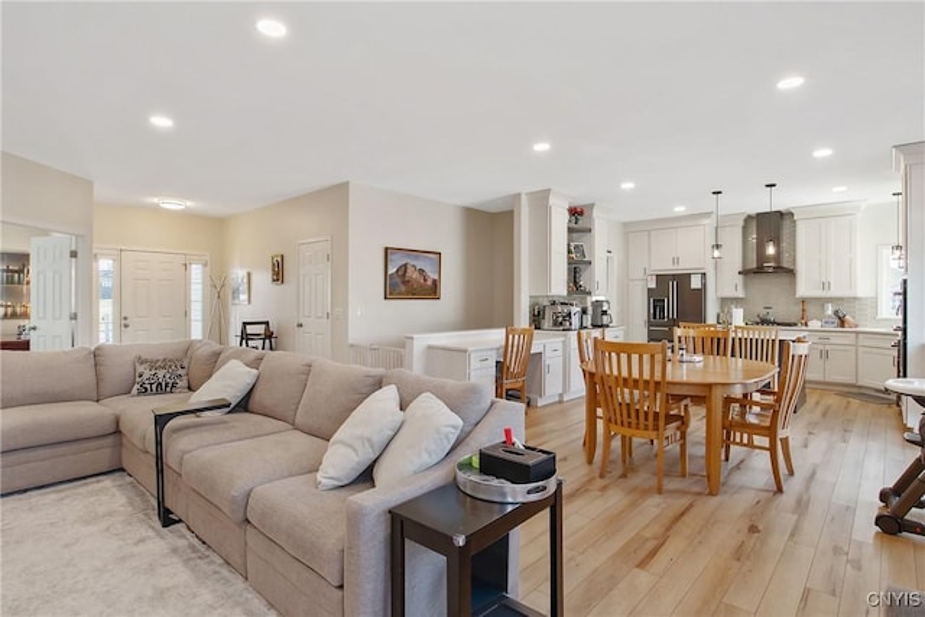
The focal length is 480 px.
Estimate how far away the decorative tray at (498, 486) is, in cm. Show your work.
Opposite edges: (455, 471), (553, 492)
Real size: about 33.1 cm
Size in pixels = sqrt((553 - 455)^2 + (492 - 471)^2) = 100 px
Distance = focal length * real size / size in pixels = 480 * 33.1 / 100 = 158.9 cm
